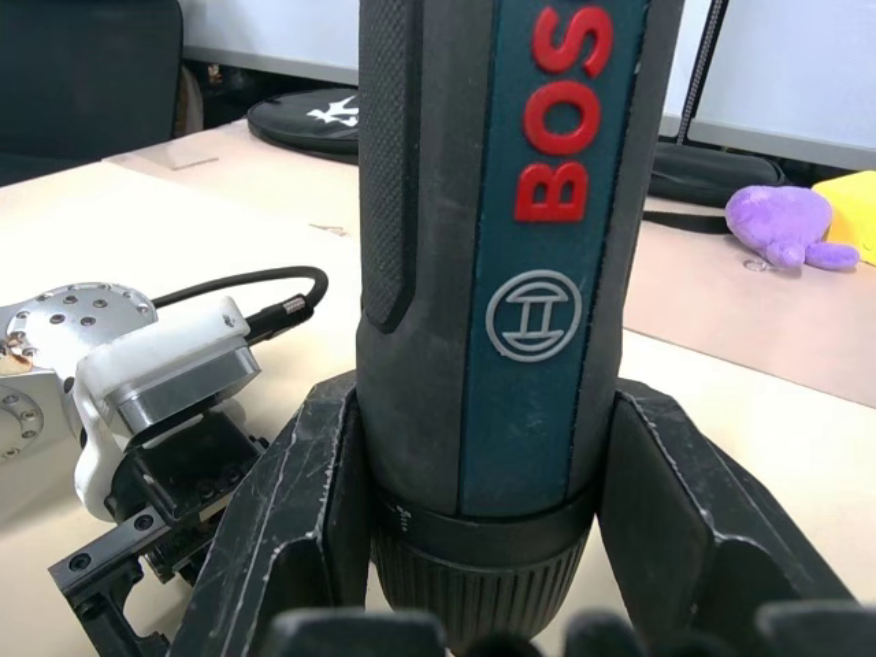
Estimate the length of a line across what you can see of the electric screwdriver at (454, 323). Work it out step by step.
Physical span ~ 3.3 cm
Edges: (360, 323), (620, 325)
Span in pixels = sqrt((620 - 360)**2 + (325 - 323)**2) = 260 px
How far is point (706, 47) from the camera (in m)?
0.70
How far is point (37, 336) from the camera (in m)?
0.21
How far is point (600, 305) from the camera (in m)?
0.07
